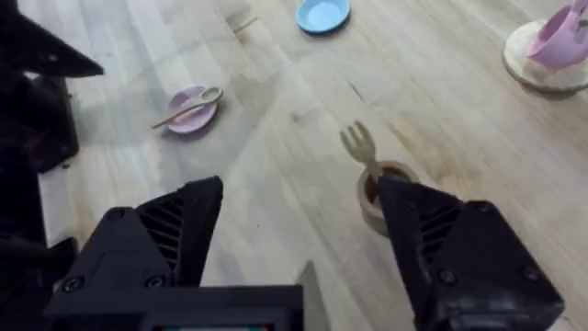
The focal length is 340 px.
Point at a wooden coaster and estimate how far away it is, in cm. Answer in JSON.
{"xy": [566, 81], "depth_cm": 35.5}
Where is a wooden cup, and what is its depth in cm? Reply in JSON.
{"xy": [397, 170], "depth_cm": 31.1}
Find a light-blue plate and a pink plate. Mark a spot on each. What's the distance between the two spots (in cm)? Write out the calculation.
Light-blue plate: at (322, 14), depth: about 48.7 cm
Pink plate: at (193, 120), depth: about 46.3 cm
Gap in the image plane: about 23.8 cm
Depth gap = 48.7 - 46.3 = 2.4 cm
Total distance = sqrt(gap in the image plane^2 + depth gap^2) = sqrt(23.8^2 + 2.4^2) = 23.9 cm
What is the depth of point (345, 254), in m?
0.348
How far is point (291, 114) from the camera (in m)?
0.434
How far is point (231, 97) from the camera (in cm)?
47.1
